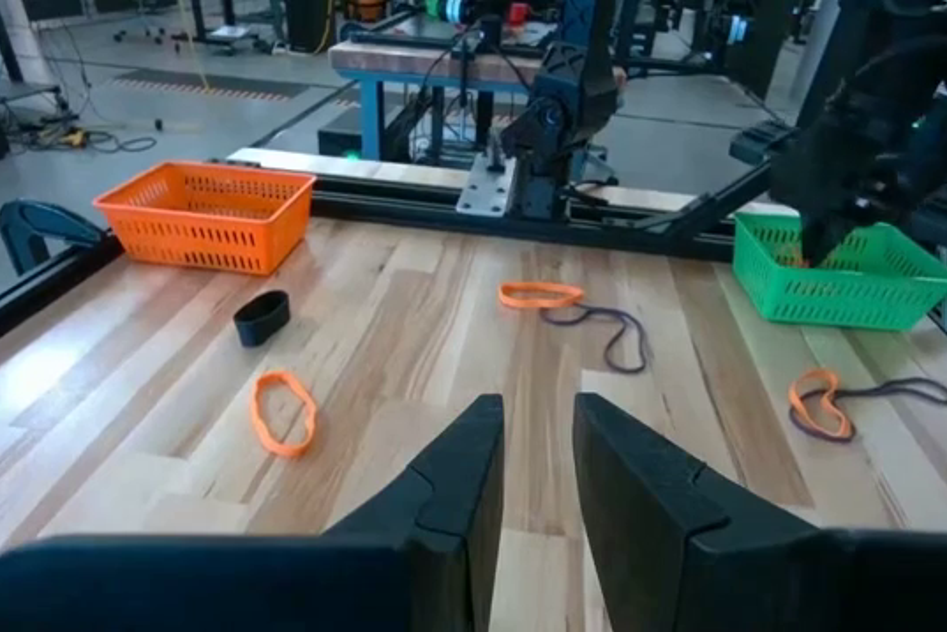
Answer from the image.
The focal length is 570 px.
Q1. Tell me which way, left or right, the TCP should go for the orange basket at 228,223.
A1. My answer: left.

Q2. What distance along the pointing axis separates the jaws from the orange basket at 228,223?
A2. Looks like 0.359m.

